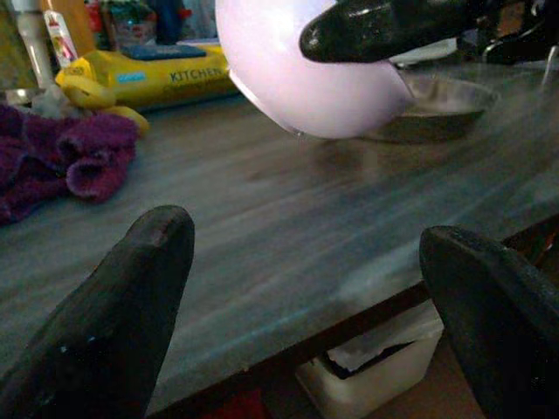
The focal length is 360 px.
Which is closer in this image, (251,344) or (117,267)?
(117,267)

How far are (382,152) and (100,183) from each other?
0.625 ft

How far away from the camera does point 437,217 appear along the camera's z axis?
0.179 m

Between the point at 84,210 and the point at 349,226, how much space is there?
15.0 centimetres

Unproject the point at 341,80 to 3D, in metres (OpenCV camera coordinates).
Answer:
(0.027, -0.057, 0.159)

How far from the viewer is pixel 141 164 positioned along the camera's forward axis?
0.262 metres

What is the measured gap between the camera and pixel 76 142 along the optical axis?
0.222 m

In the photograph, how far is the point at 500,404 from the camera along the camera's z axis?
65mm

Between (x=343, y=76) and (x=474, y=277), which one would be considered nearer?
(x=474, y=277)

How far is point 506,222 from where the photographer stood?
0.594 ft

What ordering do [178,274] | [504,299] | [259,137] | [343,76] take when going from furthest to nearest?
1. [259,137]
2. [343,76]
3. [178,274]
4. [504,299]

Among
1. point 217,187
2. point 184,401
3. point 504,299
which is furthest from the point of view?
point 217,187

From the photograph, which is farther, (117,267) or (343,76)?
(343,76)

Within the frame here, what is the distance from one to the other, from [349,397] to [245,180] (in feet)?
2.105

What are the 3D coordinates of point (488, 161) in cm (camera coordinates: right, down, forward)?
(13.8, -3.1, 23.6)

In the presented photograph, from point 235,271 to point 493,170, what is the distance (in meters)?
0.178

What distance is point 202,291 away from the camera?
0.141m

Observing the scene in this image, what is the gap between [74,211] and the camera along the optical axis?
0.202 meters

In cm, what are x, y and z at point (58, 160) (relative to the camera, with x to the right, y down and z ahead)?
(-14.4, -3.0, 22.6)

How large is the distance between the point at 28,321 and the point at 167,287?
0.299 feet

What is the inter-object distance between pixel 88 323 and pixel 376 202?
6.40 inches

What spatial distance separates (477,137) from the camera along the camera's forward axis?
27.6 centimetres

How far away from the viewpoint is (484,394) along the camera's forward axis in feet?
0.228
